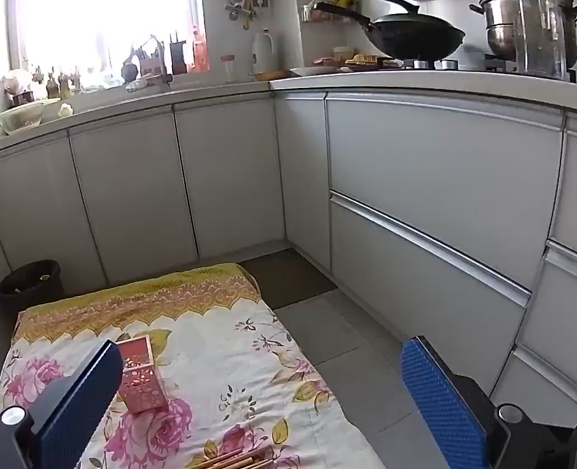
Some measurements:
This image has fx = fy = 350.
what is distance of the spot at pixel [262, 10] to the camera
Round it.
roughly 163 centimeters

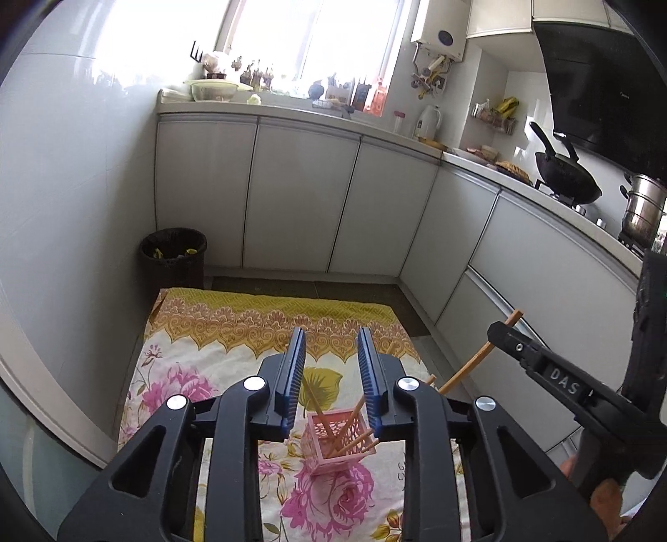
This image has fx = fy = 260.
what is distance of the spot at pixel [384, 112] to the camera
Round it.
roughly 133 centimeters

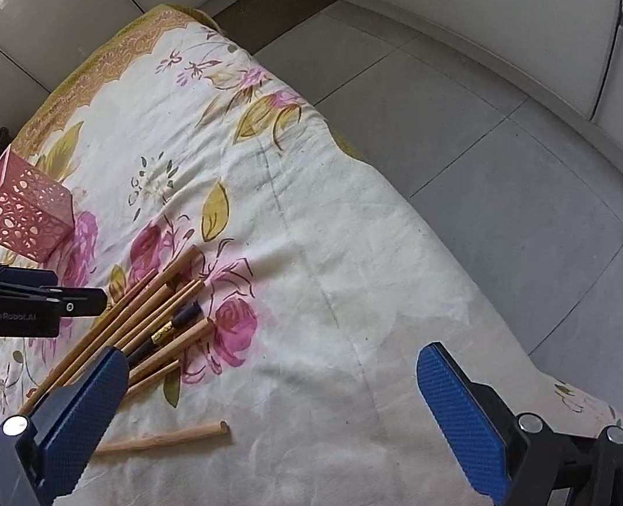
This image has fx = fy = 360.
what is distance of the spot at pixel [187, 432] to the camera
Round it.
roughly 19 centimeters

